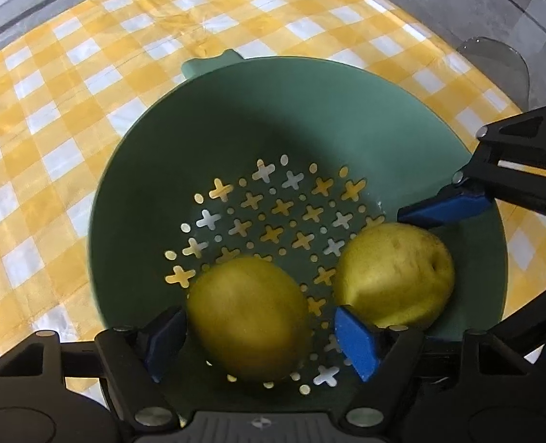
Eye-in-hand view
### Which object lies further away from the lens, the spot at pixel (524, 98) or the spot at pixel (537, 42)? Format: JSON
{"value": "spot at pixel (537, 42)"}

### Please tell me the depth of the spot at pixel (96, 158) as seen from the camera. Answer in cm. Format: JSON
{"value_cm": 24.1}

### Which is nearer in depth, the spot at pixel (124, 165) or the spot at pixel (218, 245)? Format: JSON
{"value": "spot at pixel (124, 165)"}

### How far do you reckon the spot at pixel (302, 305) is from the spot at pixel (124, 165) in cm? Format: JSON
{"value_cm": 10.4}

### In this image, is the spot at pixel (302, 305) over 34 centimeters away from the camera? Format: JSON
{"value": false}

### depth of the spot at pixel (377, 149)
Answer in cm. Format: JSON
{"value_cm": 21.9}

